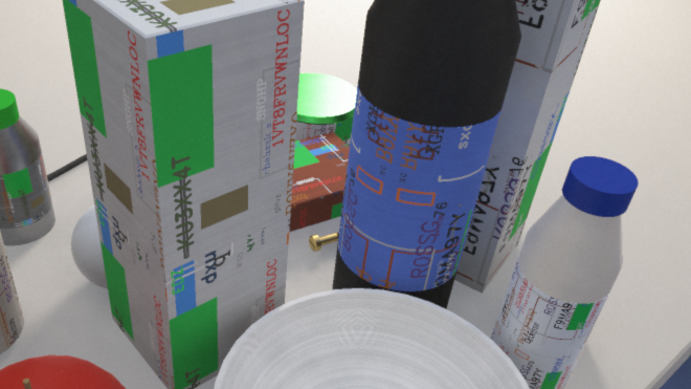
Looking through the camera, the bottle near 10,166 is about 41.6 centimetres away.
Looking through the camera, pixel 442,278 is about 40.1 centimetres away.
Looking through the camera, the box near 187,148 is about 28.2 centimetres away.
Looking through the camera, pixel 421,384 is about 38.1 centimetres away.
